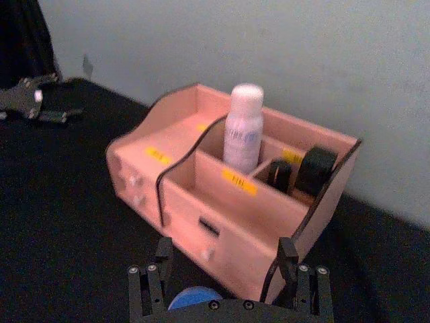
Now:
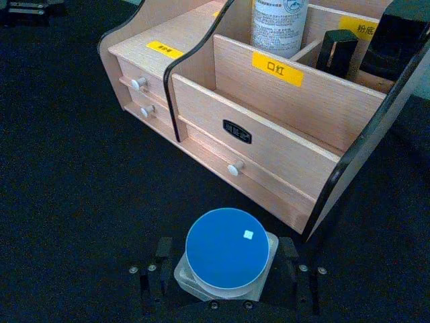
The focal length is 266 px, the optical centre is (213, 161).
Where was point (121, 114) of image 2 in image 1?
[115, 196]
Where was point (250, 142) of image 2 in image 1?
[218, 236]
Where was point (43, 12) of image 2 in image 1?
[65, 120]
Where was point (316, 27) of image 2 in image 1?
[268, 151]
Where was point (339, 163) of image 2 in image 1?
[275, 259]
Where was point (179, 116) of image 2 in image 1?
[165, 209]
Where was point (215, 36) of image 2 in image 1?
[196, 153]
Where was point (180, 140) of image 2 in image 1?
[164, 225]
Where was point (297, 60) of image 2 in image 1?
[254, 175]
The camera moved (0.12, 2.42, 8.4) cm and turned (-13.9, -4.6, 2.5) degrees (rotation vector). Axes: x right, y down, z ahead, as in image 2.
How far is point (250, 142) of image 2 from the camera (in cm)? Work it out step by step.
In image 1: (218, 236)
Lens distortion: small
With the camera's turn undone = (218, 236) rotated by (13.9, 4.6, -2.5) degrees = (241, 169)
Parallax in y = 169 − 142 = 27 px
Pixels from centre = 169 − 161 = 8 px
Depth = (focal length × move down − pixels from centre × move ahead) / parallax = (266 × 2.42 − 8 × 8.4) / 27 = (643.72 − 67.2) / 27 = 576.52 / 27 = 21.4 cm
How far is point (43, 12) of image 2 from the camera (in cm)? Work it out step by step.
In image 1: (65, 120)
Lens distortion: small
With the camera's turn undone = (65, 120) rotated by (13.9, 4.6, -2.5) degrees = (80, 60)
Parallax in y = 60 − 12 = 48 px
Pixels from centre = 60 − 161 = -101 px
Depth = (focal length × move down − pixels from centre × move ahead) / parallax = (266 × 2.42 − (-101) × 8.4) / 48 = (643.72 − (-848.4)) / 48 = 1492.12 / 48 = 31.1 cm
